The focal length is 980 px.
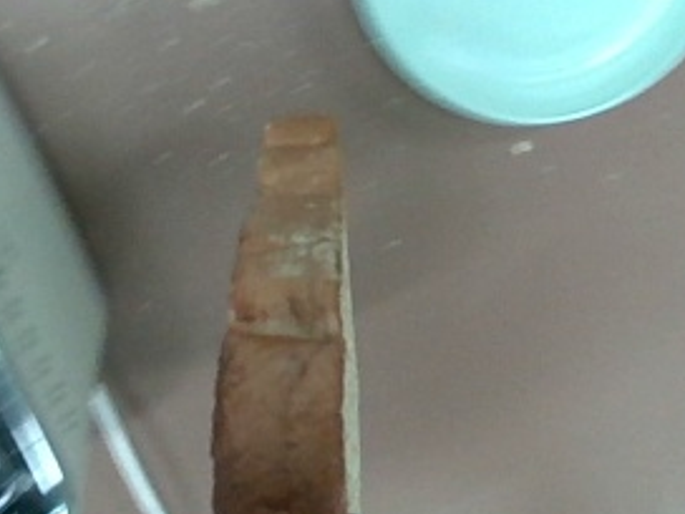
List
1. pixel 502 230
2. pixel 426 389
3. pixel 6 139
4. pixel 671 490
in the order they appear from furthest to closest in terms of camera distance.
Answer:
1. pixel 671 490
2. pixel 426 389
3. pixel 502 230
4. pixel 6 139

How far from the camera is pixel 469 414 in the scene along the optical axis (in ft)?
1.96

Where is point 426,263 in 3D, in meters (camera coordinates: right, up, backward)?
(0.047, -0.003, -0.549)

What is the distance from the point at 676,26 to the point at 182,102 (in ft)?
0.85

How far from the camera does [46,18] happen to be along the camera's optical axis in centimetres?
46.1

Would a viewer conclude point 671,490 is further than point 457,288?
Yes

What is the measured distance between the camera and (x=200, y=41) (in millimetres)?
478

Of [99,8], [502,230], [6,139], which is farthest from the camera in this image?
[502,230]

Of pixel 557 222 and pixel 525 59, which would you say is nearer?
pixel 525 59

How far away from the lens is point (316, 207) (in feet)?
0.45

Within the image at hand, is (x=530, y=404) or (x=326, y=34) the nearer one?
(x=326, y=34)

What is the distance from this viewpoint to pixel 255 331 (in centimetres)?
12.0

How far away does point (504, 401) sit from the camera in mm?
597

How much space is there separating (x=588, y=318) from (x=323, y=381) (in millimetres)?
488

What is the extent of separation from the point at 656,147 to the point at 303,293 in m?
0.46

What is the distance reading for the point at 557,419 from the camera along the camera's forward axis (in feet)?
2.00

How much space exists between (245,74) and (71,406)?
0.19m

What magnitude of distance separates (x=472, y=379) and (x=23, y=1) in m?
0.33

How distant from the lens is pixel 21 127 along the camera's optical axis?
1.501 ft

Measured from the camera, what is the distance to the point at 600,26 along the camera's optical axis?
0.50 metres

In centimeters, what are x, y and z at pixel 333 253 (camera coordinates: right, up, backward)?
(-0.1, 0.1, -13.0)

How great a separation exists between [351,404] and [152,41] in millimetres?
313

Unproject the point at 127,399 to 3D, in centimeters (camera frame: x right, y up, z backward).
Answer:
(-12.0, -7.9, -55.4)
